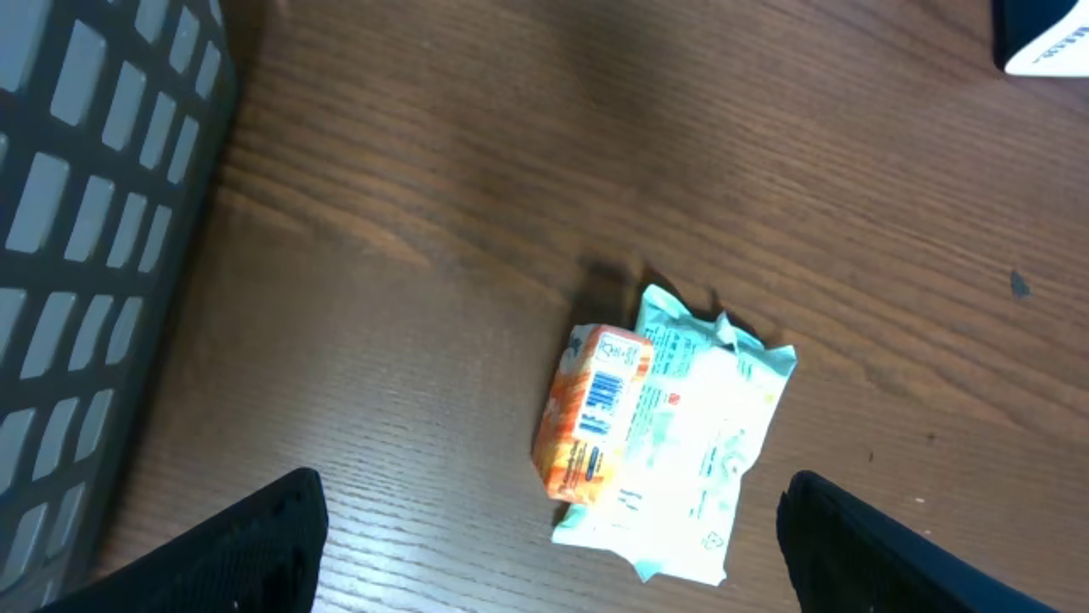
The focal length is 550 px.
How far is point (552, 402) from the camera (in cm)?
26.5
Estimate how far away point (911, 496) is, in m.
0.303
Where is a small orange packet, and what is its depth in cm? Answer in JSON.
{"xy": [606, 360], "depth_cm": 23.1}
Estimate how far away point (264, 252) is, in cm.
26.5
